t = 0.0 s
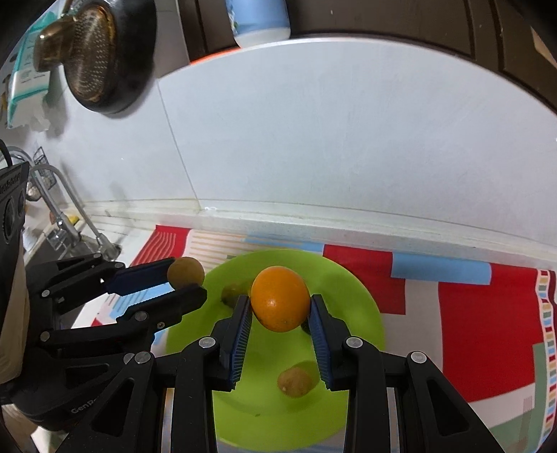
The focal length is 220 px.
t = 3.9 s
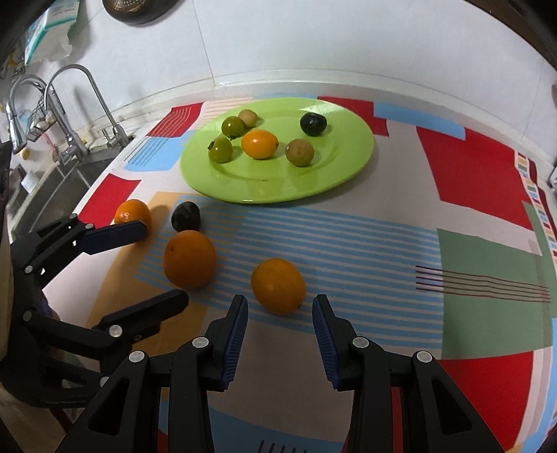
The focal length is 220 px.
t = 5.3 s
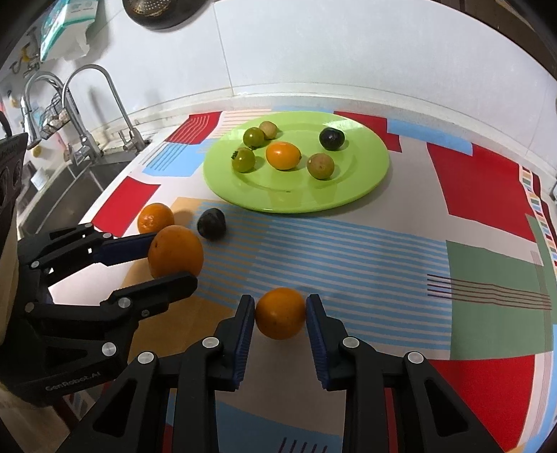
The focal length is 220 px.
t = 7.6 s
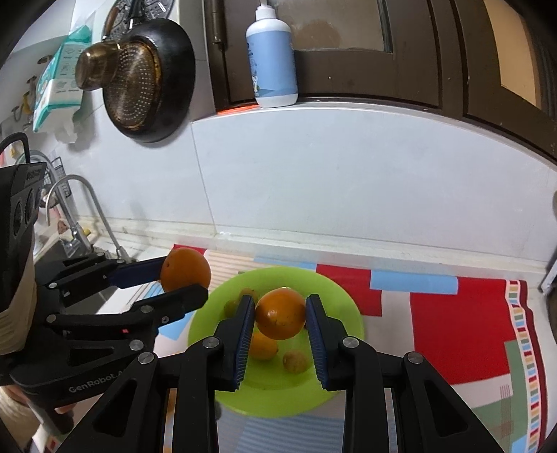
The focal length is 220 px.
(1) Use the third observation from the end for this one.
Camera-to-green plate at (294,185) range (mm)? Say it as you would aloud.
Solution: One hundred seventy-nine millimetres
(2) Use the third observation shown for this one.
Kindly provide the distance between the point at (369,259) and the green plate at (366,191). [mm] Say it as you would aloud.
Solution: Sixty millimetres
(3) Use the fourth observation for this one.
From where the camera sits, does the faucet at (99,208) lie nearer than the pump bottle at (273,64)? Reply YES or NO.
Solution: NO
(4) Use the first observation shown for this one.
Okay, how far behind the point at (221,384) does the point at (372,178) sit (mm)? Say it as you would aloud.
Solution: One hundred forty-eight millimetres
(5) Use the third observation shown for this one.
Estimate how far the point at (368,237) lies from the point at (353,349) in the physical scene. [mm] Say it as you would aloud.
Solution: One hundred twenty-one millimetres
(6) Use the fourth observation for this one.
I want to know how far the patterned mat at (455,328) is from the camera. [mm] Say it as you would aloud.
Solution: Two hundred four millimetres
